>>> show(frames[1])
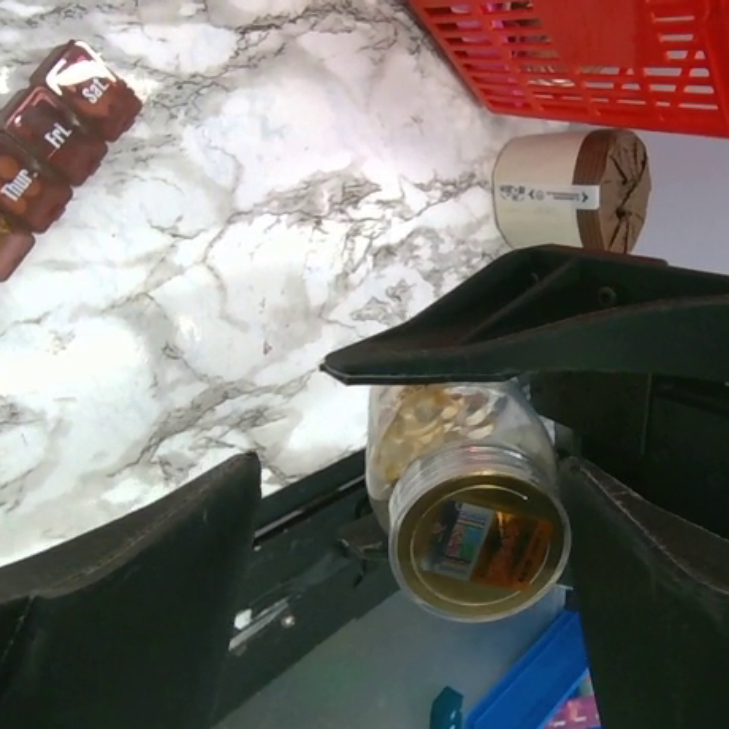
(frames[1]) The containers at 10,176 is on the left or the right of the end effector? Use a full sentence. The lateral correction needed for the containers at 10,176 is to the left.
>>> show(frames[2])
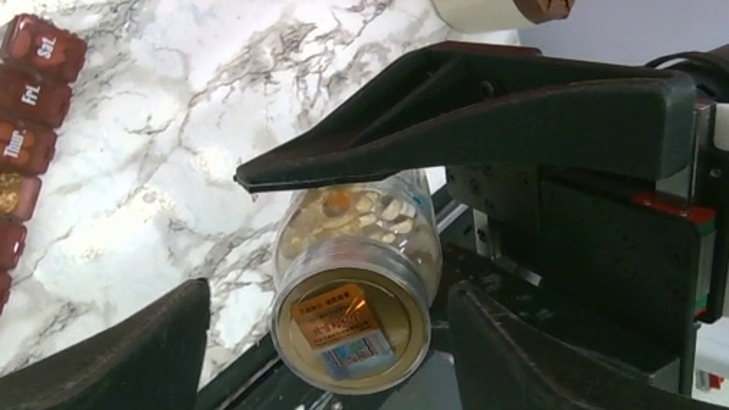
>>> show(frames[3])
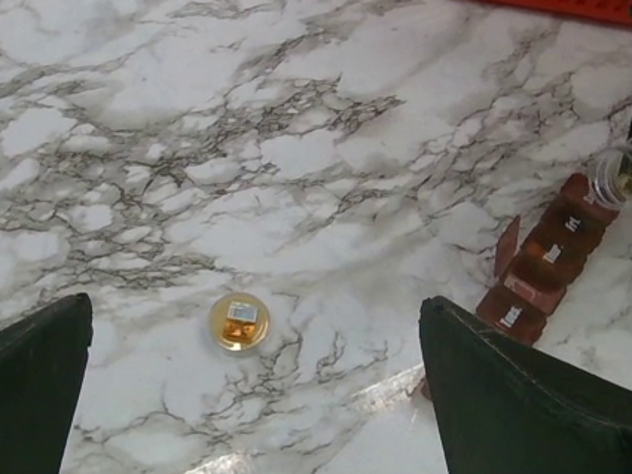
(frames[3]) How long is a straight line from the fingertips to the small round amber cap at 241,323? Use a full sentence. The separation between the fingertips and the small round amber cap at 241,323 measures 22.0 centimetres.
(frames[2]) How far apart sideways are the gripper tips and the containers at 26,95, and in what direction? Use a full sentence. The side-to-side move that centers the gripper on the containers at 26,95 is 17.6 centimetres left.
